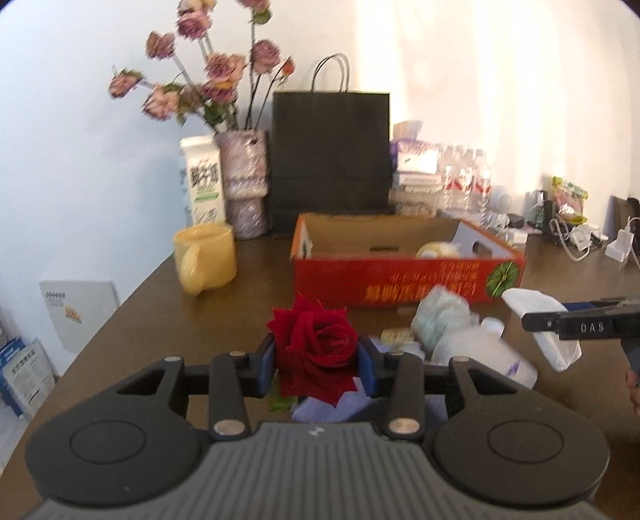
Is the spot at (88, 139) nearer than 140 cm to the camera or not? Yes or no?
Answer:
yes
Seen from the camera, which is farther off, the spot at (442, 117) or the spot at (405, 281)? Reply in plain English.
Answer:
Between the spot at (442, 117) and the spot at (405, 281), the object deeper in the scene is the spot at (442, 117).
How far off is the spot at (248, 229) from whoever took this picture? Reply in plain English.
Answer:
The camera sees the spot at (248, 229) at a depth of 65.7 cm.
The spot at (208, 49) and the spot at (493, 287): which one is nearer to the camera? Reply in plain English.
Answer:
Of the spot at (493, 287) and the spot at (208, 49), the one nearer the lens is the spot at (493, 287).
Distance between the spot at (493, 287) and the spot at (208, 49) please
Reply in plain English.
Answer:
The 3D distance between the spot at (493, 287) and the spot at (208, 49) comes to 81.2 cm.
